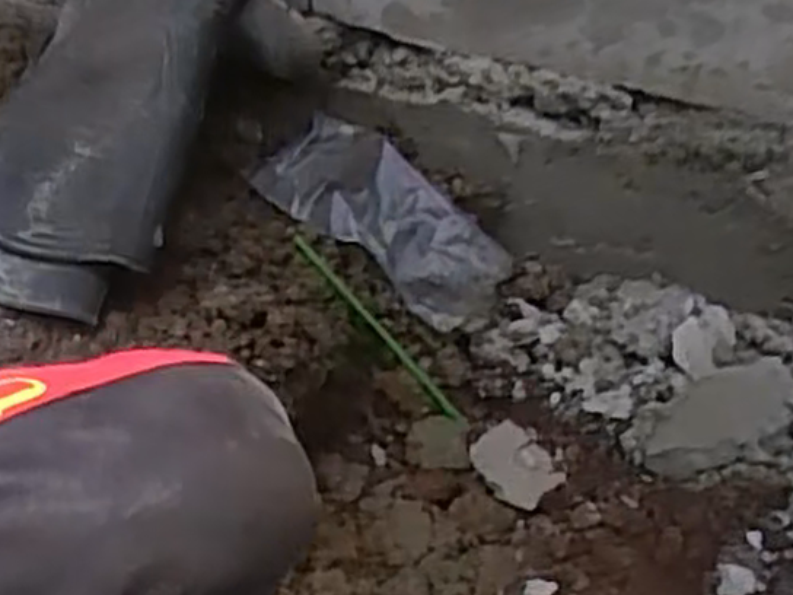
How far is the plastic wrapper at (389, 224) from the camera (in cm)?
106.3
